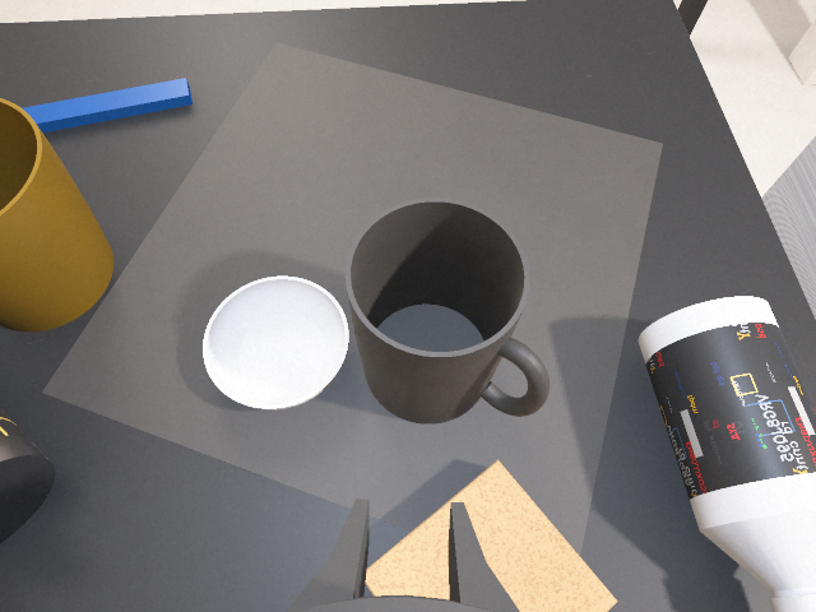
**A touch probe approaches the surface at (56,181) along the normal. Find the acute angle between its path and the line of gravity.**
87°

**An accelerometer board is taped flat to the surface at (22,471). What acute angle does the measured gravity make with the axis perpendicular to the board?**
90°

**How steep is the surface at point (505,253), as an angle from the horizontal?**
90°

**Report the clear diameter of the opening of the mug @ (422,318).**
77 mm

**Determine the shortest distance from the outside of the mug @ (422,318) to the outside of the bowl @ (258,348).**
7 mm

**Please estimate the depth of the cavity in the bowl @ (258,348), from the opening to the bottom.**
19 mm

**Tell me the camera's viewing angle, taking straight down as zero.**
27°

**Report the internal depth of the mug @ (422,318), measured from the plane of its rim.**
100 mm

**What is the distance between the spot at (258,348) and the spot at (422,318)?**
101 mm

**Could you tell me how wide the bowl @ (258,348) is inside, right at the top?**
78 mm

